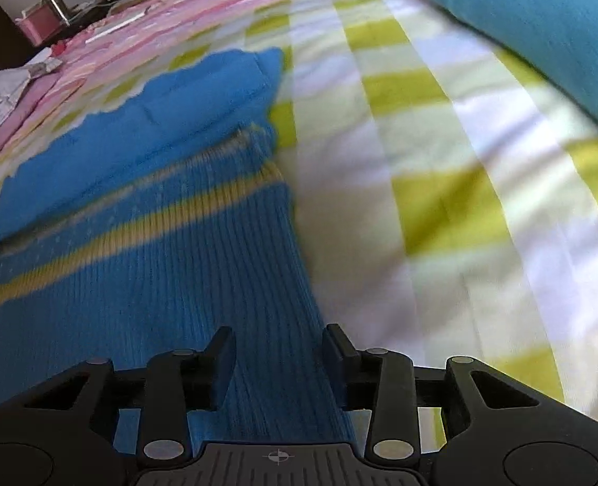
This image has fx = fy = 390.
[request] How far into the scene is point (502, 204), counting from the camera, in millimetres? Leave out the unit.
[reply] 185
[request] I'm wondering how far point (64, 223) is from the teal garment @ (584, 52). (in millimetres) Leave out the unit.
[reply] 410
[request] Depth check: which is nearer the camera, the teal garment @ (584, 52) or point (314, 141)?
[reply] teal garment @ (584, 52)
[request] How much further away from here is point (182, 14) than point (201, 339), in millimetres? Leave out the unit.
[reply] 531
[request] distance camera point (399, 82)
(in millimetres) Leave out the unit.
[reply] 272
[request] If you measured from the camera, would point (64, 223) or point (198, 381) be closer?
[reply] point (198, 381)
